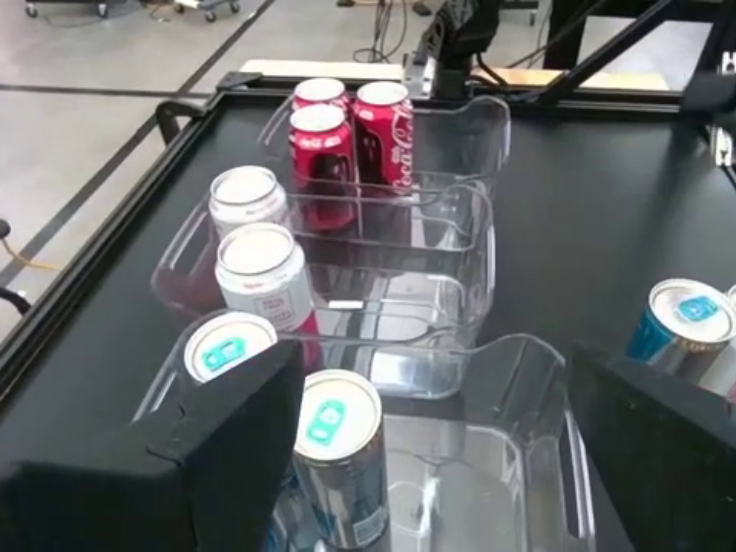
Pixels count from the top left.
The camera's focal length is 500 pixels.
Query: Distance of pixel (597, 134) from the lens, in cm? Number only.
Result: 69.3
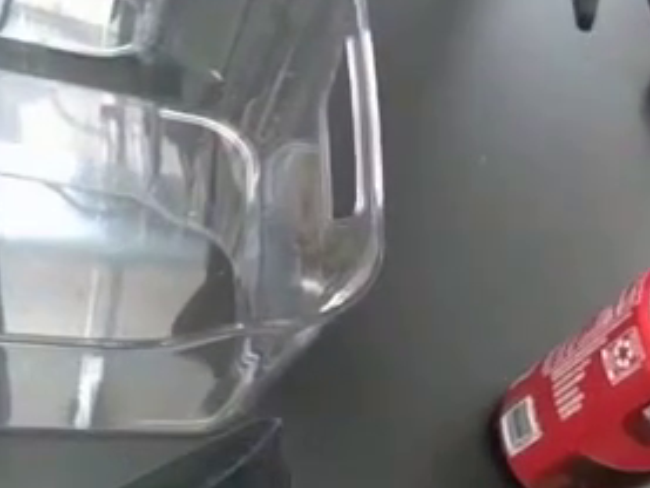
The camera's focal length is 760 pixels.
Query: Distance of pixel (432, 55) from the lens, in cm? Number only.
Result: 42.4
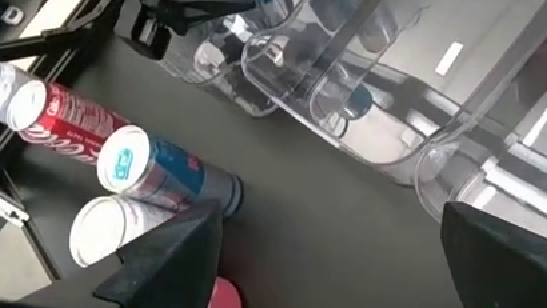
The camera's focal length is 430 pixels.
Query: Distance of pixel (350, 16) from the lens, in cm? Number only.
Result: 44.0
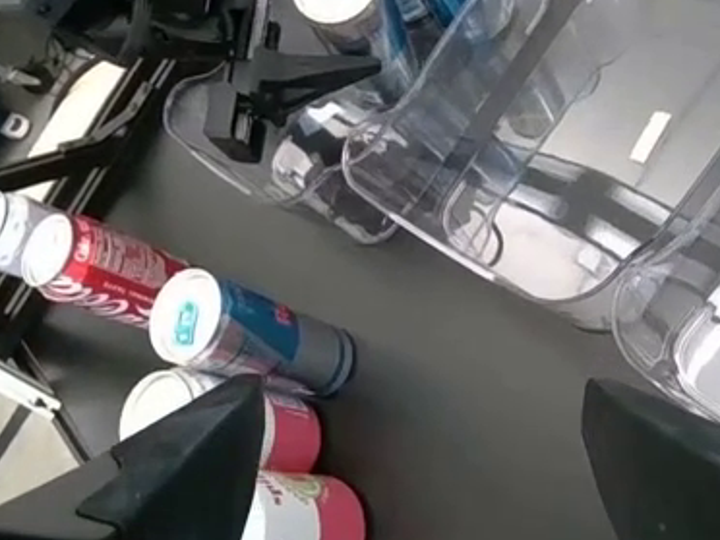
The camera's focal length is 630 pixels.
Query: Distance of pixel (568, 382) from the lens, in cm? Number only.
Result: 35.9
